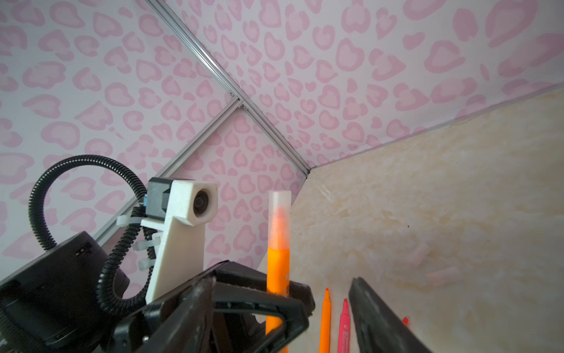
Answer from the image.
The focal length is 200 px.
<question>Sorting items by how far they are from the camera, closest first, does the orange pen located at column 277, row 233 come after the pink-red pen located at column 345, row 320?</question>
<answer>no</answer>
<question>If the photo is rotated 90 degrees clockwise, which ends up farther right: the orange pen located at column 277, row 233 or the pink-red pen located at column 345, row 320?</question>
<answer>the orange pen</answer>
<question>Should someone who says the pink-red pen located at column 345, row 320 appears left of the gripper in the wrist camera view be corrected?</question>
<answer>yes</answer>
